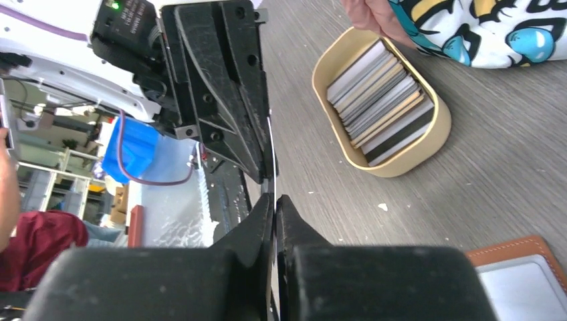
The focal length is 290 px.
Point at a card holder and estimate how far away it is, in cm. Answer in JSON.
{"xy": [353, 43], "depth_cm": 36.7}
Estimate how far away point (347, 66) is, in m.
0.378
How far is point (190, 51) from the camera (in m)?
0.184
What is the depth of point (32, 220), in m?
1.041
